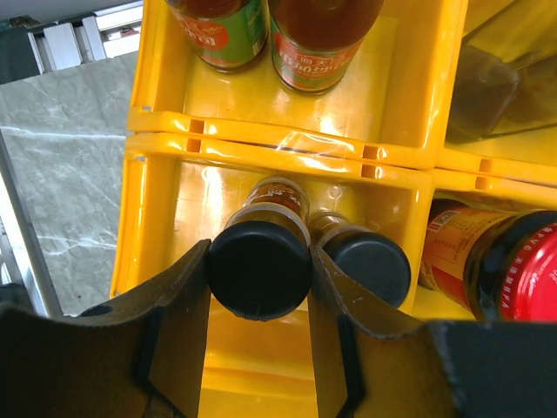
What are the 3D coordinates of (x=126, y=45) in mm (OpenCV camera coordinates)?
(-115, -126, 258)

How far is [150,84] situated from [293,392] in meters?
0.193

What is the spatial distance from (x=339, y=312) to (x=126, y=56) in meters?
0.244

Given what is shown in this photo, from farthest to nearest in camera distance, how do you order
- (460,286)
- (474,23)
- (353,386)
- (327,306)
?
(474,23), (460,286), (327,306), (353,386)

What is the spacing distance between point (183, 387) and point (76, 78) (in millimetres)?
239

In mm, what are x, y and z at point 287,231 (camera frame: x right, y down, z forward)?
(4, 7, 126)

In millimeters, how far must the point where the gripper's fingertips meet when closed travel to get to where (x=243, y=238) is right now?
28

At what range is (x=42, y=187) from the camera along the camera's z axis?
24.8 cm

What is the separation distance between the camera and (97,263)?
0.835ft

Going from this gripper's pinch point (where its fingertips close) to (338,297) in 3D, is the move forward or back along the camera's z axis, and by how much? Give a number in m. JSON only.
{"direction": "back", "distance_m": 0.061}

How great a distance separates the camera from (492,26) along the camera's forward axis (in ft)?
0.637

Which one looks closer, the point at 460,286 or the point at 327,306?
the point at 327,306

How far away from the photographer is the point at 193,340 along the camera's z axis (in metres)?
0.105

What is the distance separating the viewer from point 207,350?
18.2cm

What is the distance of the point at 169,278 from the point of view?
0.329 feet

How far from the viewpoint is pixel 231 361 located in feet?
0.593

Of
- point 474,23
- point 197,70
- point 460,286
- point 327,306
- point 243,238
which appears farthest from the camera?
point 197,70

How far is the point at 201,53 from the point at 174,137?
2.90 inches

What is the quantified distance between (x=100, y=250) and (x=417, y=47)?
25.3 centimetres

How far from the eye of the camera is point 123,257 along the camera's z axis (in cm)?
21.6

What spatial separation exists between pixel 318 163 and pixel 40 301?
0.768 feet

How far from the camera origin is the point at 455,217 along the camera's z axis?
19.5 centimetres

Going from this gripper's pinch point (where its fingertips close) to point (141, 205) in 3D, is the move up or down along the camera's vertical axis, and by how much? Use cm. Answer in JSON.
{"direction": "up", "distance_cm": 2.1}

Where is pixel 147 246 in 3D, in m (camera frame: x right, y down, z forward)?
(-0.084, 0.023, 0.220)

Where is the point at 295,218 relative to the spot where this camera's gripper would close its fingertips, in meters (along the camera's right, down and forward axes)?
(0.014, -0.015, 0.003)

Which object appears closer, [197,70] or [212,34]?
[212,34]

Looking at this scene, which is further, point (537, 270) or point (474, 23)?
point (474, 23)
